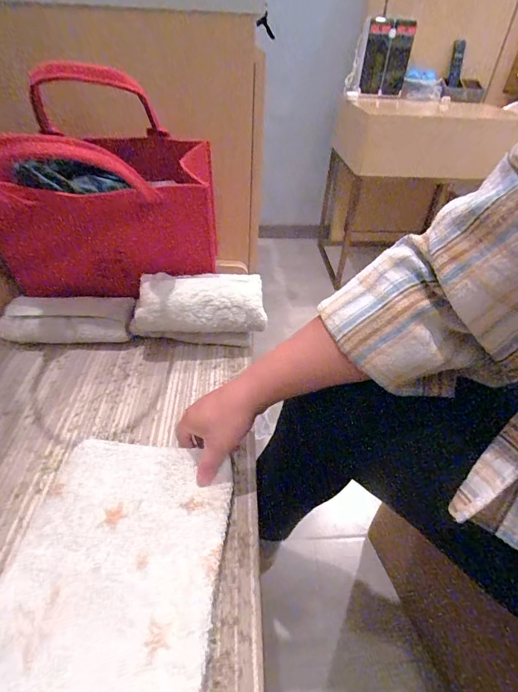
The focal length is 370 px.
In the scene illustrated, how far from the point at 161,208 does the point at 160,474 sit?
32.4 cm

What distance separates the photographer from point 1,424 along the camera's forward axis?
1.426 feet

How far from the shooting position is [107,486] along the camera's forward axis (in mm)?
364

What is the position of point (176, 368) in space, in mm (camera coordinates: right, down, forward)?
(-117, 32, 518)

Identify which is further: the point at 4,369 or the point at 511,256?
the point at 4,369

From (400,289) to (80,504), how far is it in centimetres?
35.0

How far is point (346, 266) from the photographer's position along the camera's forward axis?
5.027ft

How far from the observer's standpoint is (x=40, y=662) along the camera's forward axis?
0.861ft

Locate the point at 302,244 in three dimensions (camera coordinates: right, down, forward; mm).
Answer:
(212, -496, 1806)

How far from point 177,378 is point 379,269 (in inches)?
12.04

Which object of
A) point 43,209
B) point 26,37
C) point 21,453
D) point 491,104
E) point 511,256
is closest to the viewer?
point 511,256

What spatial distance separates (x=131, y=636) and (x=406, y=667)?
547mm

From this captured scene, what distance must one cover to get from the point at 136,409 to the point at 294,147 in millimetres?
1317

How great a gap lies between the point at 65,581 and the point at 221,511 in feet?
0.443

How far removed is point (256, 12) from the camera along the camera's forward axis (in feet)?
2.215

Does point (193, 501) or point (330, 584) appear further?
point (330, 584)

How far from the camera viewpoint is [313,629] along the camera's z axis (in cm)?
63.1

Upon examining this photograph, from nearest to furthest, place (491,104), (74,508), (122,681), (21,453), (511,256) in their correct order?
(511,256) < (122,681) < (74,508) < (21,453) < (491,104)

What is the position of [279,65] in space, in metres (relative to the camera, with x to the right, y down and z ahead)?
(0.059, -0.798, 1.048)

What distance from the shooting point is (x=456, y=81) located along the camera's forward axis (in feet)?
4.443

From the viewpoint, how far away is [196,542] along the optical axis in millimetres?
324

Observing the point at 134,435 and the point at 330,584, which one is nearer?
the point at 134,435

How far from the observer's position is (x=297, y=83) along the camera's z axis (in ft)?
3.879
